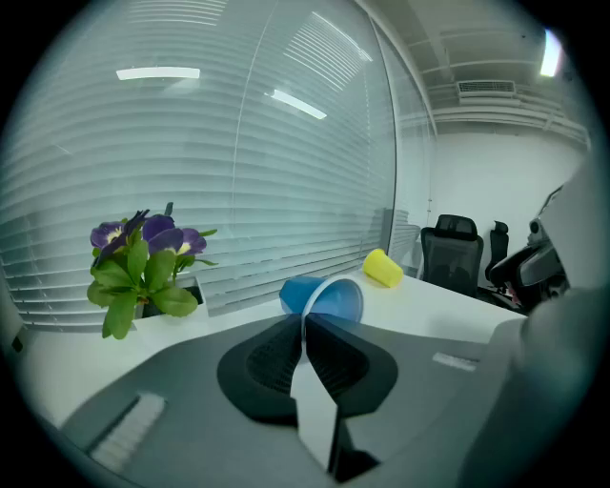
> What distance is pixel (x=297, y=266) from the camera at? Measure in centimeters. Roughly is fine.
Approx. 29 cm
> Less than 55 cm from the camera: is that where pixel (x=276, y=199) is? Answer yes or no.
Yes
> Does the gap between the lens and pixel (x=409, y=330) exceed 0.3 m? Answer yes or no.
No
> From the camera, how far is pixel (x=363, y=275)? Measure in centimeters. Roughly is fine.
Approx. 35 cm
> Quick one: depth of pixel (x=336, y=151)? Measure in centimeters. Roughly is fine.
Approx. 29 cm
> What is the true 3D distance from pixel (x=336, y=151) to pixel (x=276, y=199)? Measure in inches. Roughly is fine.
Approx. 8 in
